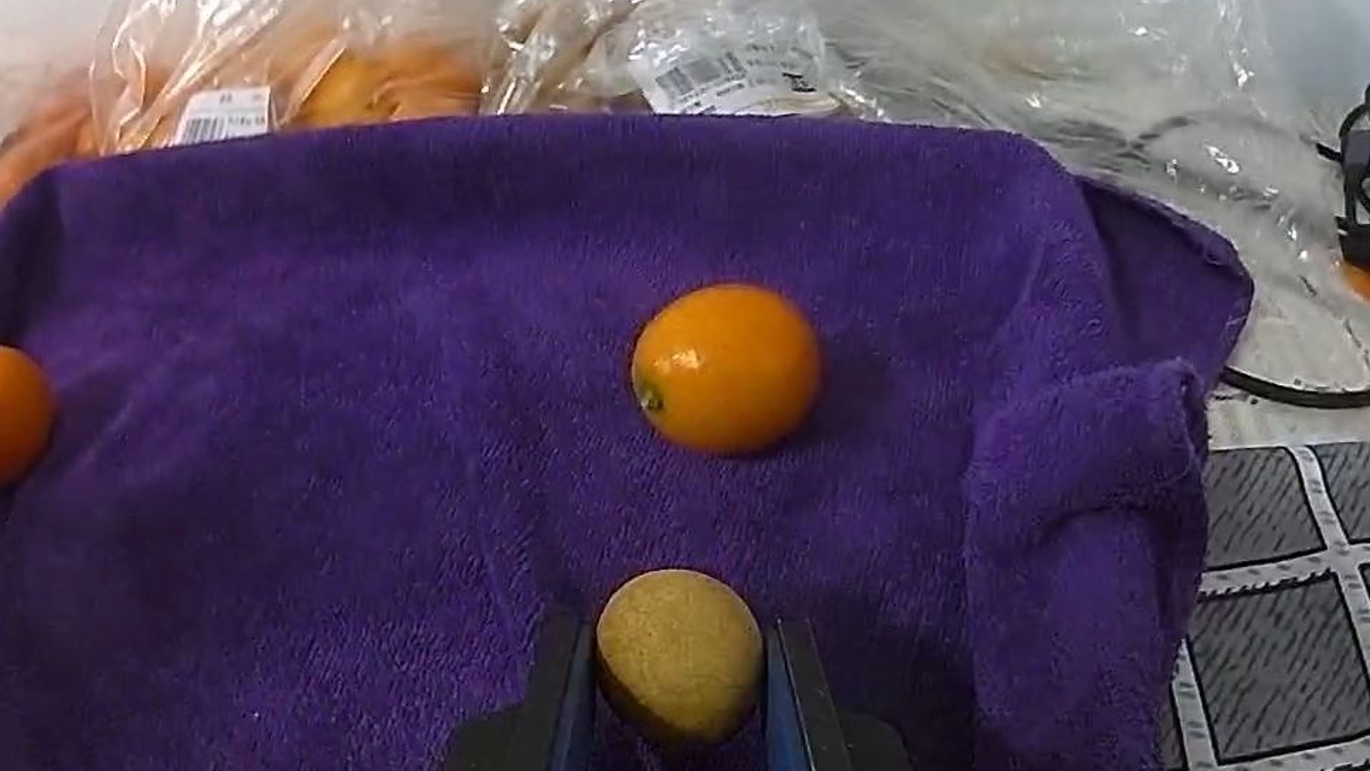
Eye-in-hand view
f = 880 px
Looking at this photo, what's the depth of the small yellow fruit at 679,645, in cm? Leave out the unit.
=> 11
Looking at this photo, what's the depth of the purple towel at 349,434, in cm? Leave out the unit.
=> 18
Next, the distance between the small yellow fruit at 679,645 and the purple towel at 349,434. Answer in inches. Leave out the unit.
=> 4
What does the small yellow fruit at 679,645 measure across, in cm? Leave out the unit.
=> 2
